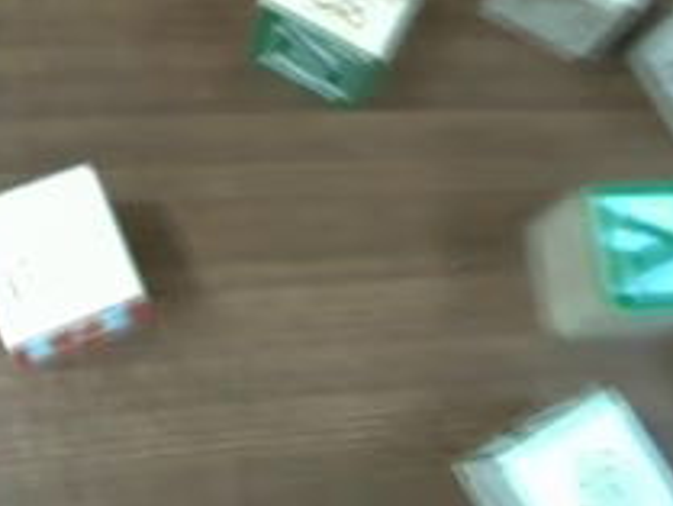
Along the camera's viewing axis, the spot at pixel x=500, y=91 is 27.2 cm out.
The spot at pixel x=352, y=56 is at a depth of 23.8 cm.
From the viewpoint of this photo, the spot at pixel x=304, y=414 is 24.0 cm away.
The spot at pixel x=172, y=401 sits 23.5 cm from the camera.
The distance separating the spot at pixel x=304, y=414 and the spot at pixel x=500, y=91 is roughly 9.8 cm.
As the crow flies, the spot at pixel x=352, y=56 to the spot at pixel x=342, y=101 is 2.4 cm.
